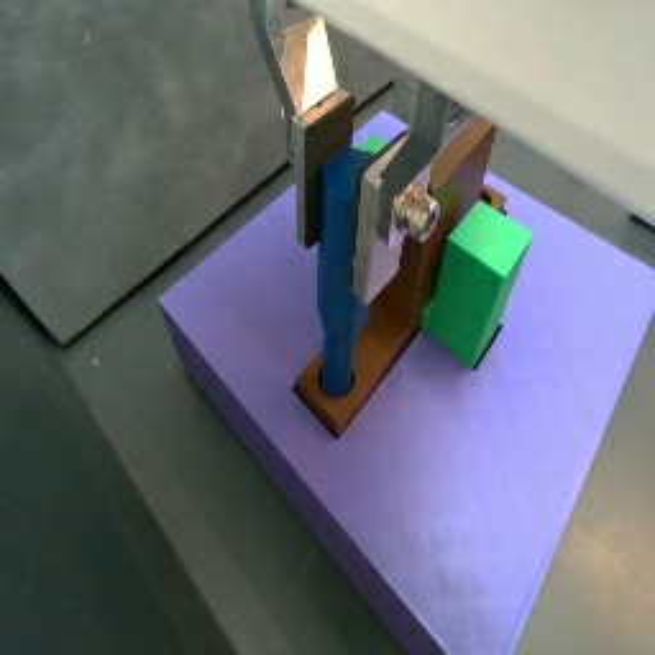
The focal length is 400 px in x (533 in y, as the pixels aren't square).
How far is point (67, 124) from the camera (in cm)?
30.0
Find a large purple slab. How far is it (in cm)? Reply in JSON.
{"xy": [449, 500], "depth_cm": 18.7}
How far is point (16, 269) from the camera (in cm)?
28.4
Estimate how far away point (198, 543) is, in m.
0.233
